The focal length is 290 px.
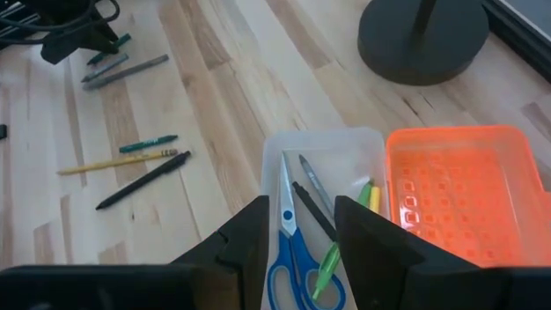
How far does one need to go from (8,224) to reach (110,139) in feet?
0.591

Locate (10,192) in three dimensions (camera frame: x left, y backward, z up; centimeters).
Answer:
(39.2, -41.8, -5.5)

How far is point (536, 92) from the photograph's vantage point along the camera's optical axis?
0.330 m

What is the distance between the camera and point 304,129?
1.206 ft

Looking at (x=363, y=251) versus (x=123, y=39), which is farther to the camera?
(x=123, y=39)

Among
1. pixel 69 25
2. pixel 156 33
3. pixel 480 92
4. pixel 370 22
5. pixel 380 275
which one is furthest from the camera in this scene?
pixel 156 33

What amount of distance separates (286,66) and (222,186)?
192 millimetres

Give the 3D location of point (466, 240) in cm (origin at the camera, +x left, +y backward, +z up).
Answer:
(-19.1, -28.4, -8.6)

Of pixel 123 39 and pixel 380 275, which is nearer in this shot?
pixel 380 275

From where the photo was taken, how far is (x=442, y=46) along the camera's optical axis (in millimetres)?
347

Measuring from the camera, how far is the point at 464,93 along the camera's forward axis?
13.58 inches

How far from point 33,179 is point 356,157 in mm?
464

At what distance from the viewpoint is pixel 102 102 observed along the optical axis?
0.452 meters

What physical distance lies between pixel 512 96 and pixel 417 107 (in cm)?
10.6

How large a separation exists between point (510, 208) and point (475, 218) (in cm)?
3.5

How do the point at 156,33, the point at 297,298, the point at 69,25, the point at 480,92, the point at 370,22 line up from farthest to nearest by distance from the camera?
the point at 156,33 > the point at 69,25 > the point at 370,22 > the point at 480,92 > the point at 297,298

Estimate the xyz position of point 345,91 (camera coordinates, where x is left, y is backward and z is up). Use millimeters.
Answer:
(-92, -377, 84)

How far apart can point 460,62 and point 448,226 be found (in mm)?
193

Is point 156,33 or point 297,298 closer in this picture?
point 297,298

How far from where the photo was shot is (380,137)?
303 mm

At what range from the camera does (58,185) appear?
0.407 metres

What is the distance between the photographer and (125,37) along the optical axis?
0.496 meters

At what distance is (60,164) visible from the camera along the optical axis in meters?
0.421
